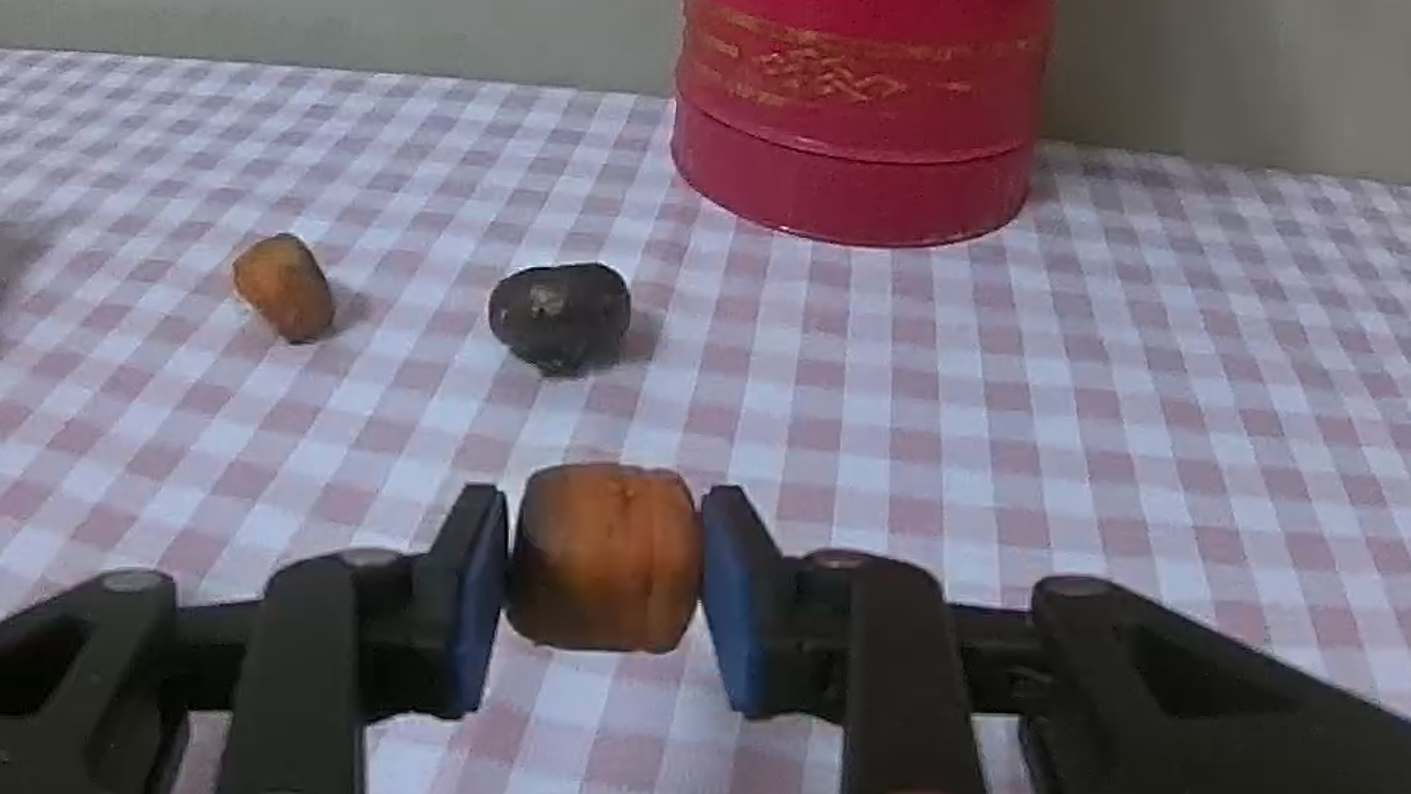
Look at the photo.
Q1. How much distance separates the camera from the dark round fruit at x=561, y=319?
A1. 31.1 centimeters.

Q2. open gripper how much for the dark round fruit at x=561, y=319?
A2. 4.1 centimeters.

